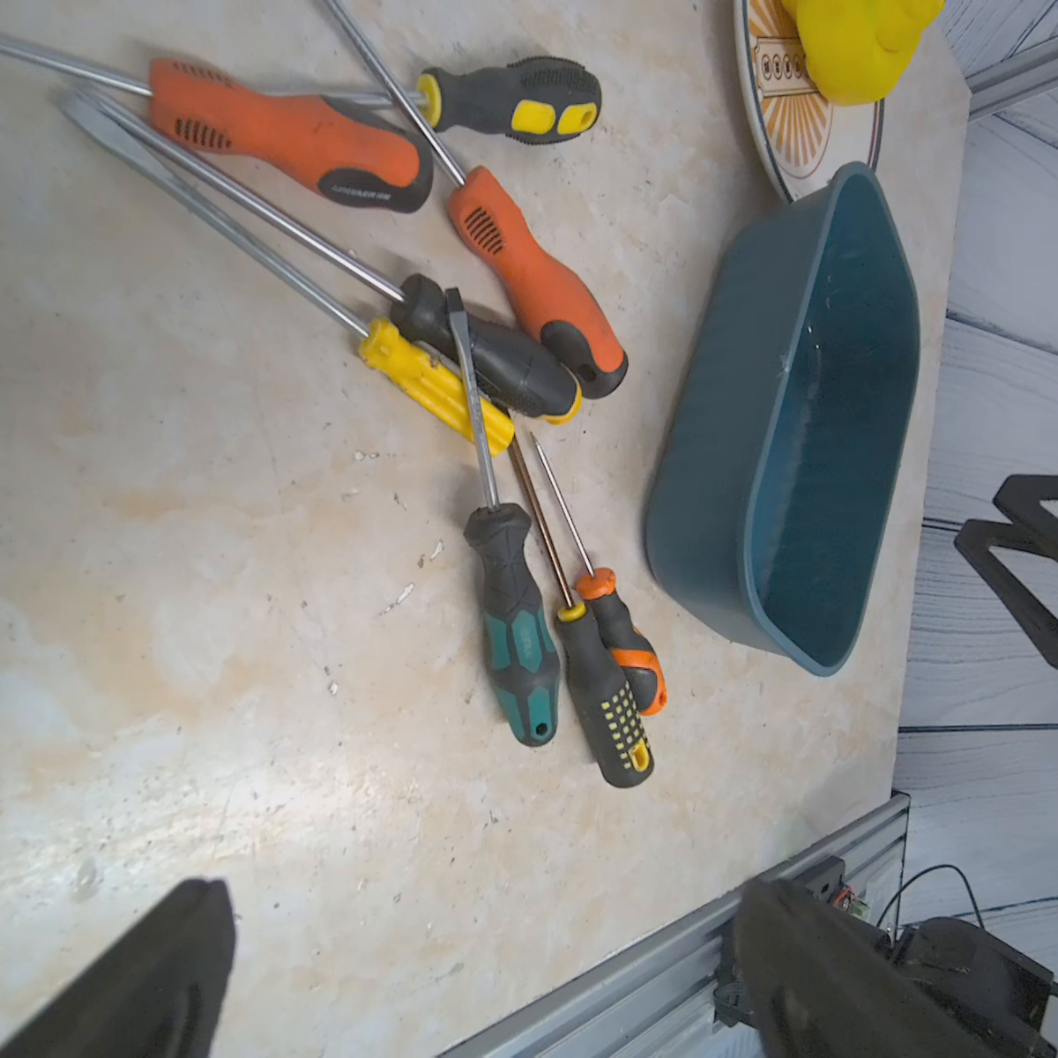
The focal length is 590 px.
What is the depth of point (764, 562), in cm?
38.5
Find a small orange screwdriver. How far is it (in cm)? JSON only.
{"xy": [632, 651], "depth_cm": 28.3}
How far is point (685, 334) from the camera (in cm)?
33.4
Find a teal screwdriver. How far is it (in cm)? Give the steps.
Position in the image: (496, 526)
Edges: (445, 295), (540, 745)
Size in the image = sqrt((540 - 445)^2 + (745 - 295)^2) = 460 px
True size: about 17.2 cm
Depth = focal length * true size / size in the image = 590 * 17.2 / 460 = 22.1 cm
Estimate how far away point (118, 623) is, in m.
0.17
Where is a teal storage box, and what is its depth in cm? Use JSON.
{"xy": [831, 428], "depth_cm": 38.5}
